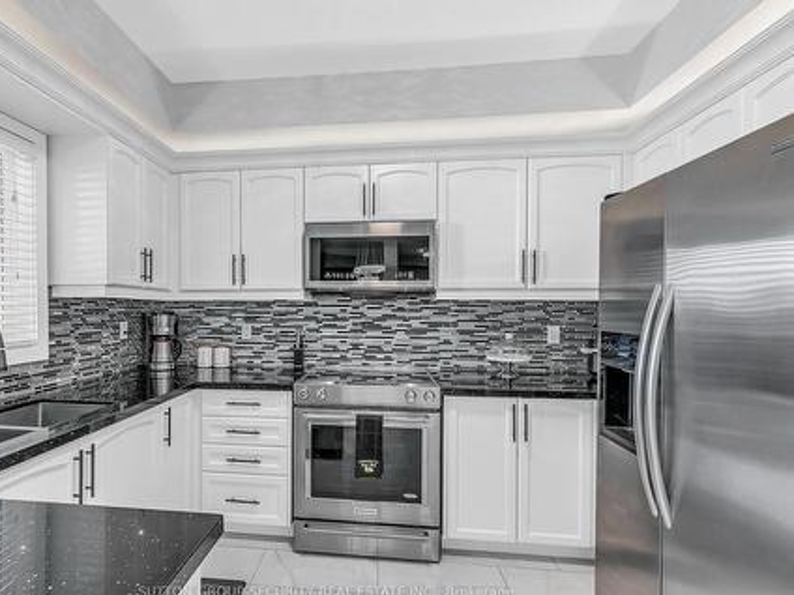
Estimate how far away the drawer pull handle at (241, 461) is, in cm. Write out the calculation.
Edge pixels: (225, 460), (261, 461)
Real span ≈ 20.6 cm
Apparent span = √((261 - 225)² + (461 - 460)²) = 36 px
Focal length ≈ 500 px
Distance = focal length × real span / apparent span = 500 × 20.6 / 36 = 286.1 cm
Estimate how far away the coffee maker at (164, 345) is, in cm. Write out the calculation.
Edge pixels: (164, 312), (164, 371)
Real span ≈ 39.2 cm
Apparent span = 371 - 312 = 59 px
Distance = focal length × real span / apparent span = 500 × 39.2 / 59 = 332.2 cm
